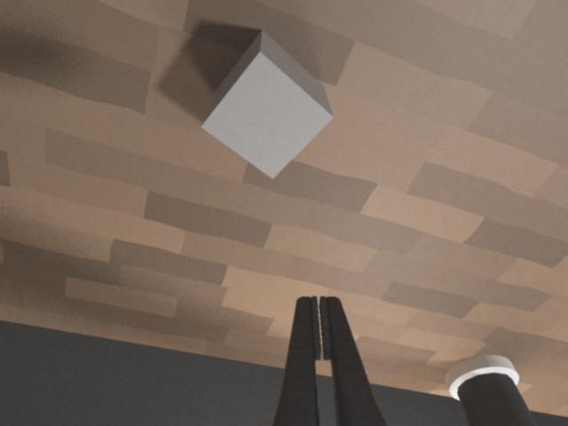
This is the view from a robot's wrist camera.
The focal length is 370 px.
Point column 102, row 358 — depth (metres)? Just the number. 0.587
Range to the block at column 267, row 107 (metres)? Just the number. 0.222
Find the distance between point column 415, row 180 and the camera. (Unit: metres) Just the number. 0.324
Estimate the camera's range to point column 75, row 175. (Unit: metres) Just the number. 0.313
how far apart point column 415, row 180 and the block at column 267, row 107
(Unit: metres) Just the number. 0.164
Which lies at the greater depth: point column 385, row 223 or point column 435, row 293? point column 435, row 293
